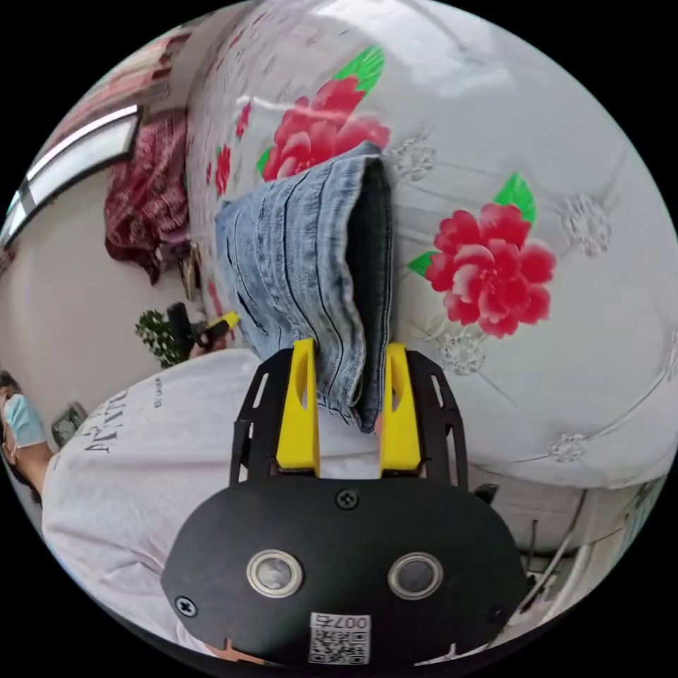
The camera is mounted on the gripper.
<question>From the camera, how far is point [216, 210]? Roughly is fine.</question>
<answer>17 inches</answer>
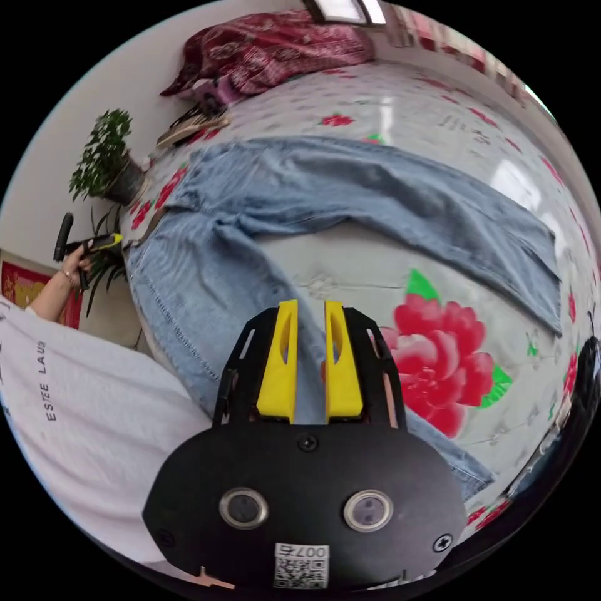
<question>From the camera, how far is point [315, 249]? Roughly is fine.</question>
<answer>10 inches</answer>
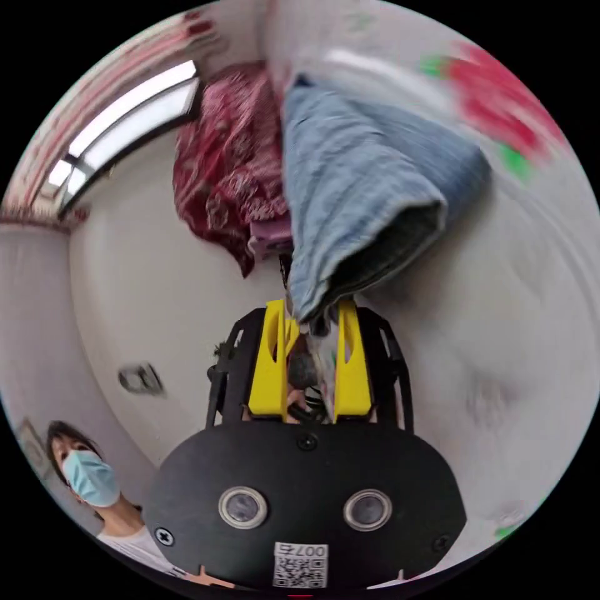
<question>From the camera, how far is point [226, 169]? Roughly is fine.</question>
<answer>22 inches</answer>
